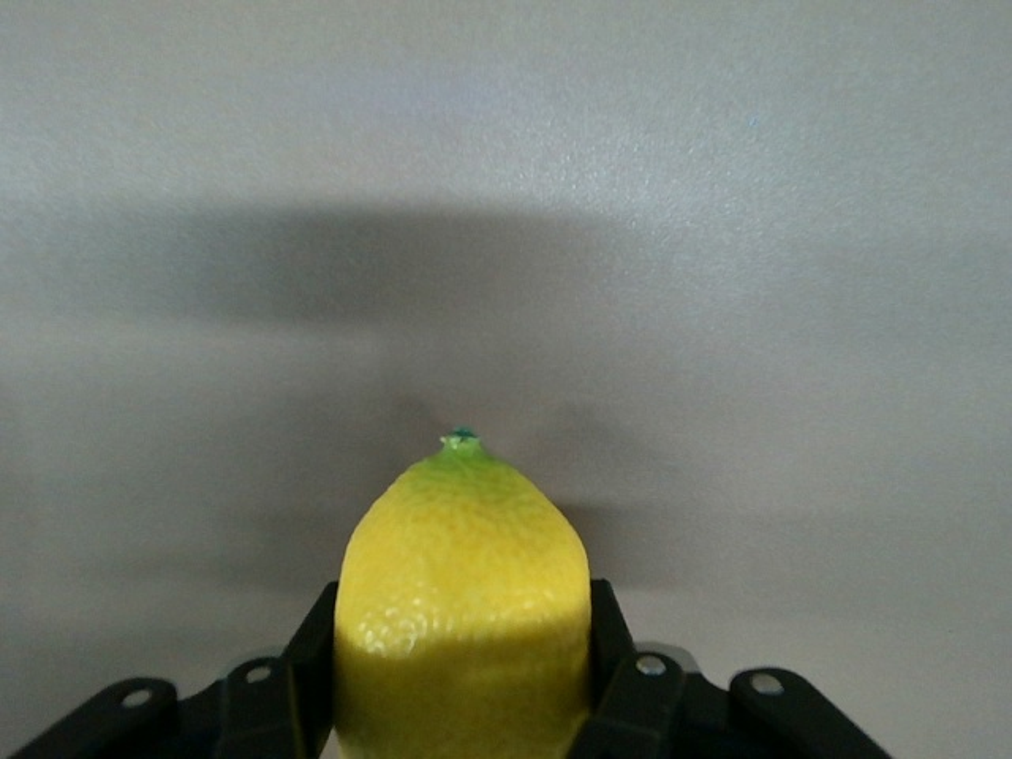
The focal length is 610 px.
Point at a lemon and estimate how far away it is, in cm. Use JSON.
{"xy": [462, 612], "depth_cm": 11.3}
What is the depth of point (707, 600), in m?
0.175
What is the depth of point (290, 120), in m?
0.149
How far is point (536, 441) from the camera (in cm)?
16.6
